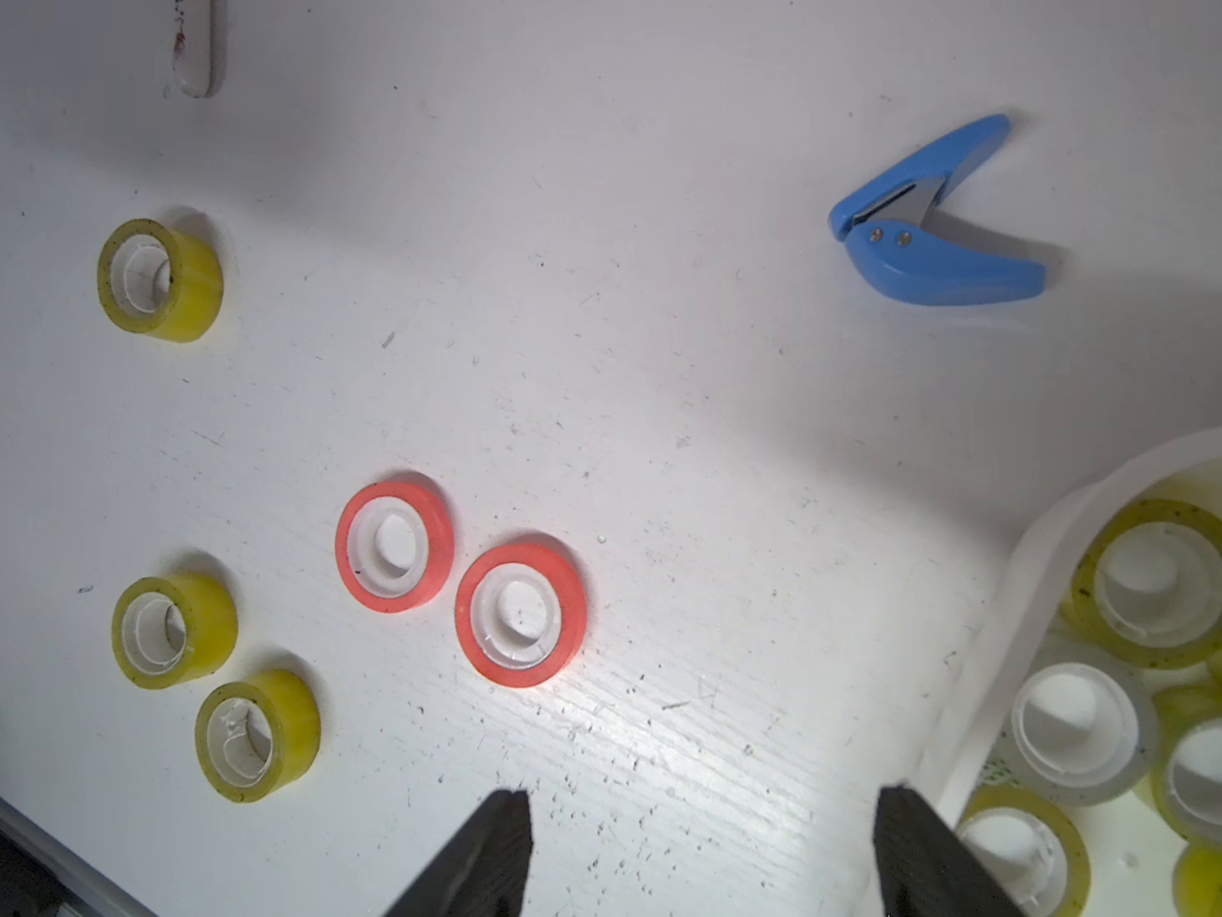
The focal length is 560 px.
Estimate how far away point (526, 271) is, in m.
0.229
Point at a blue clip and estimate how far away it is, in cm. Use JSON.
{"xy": [915, 266], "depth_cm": 17.8}
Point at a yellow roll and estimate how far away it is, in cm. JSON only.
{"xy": [157, 266], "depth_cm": 26.0}
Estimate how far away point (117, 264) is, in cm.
24.9
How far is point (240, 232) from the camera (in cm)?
25.6
